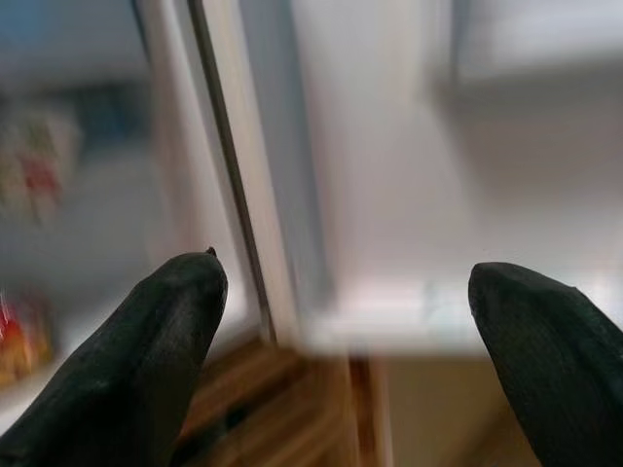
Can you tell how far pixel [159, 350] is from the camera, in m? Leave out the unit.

0.066

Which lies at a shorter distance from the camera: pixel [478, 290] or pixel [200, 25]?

pixel [478, 290]

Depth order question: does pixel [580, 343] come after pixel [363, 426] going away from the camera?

No

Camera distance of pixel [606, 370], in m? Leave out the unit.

0.060

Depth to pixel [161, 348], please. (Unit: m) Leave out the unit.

0.067

